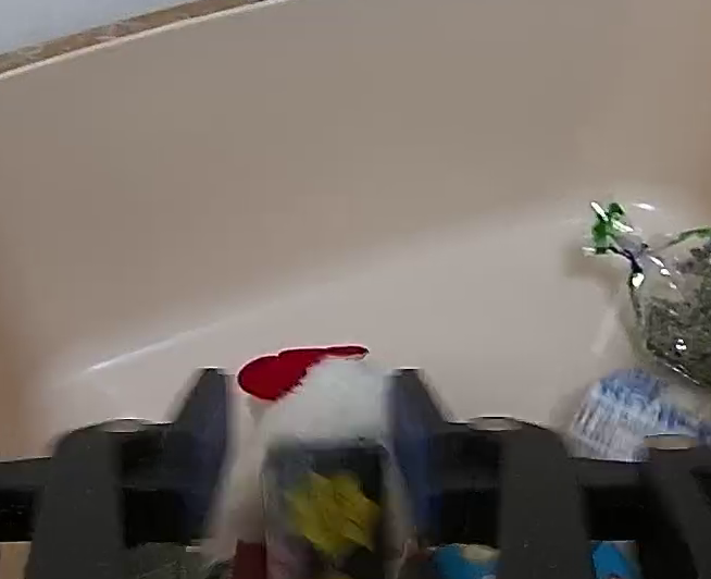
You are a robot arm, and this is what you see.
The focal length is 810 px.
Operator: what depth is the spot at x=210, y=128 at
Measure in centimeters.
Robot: 24.9 centimeters, roughly.
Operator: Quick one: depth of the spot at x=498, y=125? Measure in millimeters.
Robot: Around 289 millimeters.
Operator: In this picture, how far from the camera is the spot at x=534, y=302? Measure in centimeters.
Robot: Approximately 29.4 centimeters.
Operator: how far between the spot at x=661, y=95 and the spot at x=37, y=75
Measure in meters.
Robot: ~0.226 meters
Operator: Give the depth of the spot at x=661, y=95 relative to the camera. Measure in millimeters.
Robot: 294 millimeters or so.
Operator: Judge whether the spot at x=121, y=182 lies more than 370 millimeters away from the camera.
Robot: nope
